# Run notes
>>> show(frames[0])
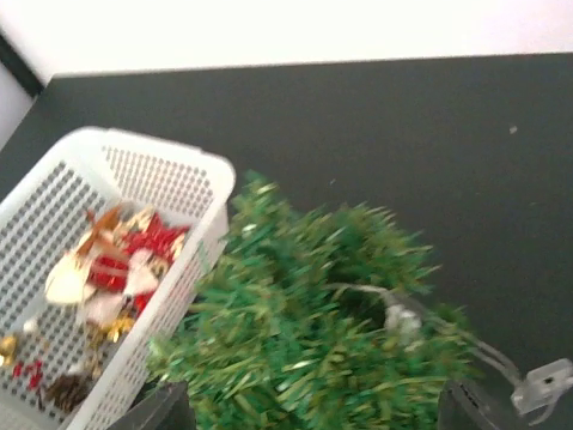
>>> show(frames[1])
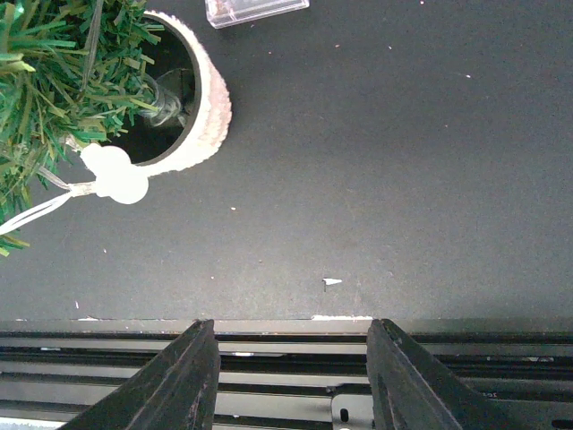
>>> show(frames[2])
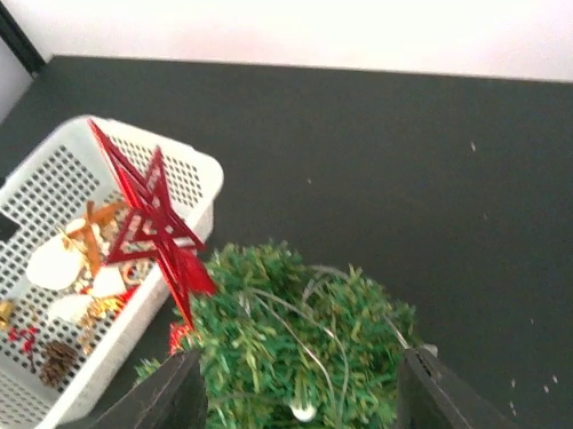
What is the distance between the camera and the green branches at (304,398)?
~24.7 cm
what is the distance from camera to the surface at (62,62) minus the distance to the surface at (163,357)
~35.4 cm
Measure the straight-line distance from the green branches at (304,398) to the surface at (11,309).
~48.2 cm
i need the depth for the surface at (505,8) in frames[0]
~59.3 cm
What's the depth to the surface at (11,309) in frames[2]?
~56.6 cm
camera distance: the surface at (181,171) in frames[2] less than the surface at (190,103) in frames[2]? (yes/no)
Yes
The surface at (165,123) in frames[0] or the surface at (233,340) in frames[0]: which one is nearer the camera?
The surface at (233,340) in frames[0]
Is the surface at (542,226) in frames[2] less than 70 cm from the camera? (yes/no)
Yes
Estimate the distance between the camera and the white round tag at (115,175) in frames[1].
~13.1 cm
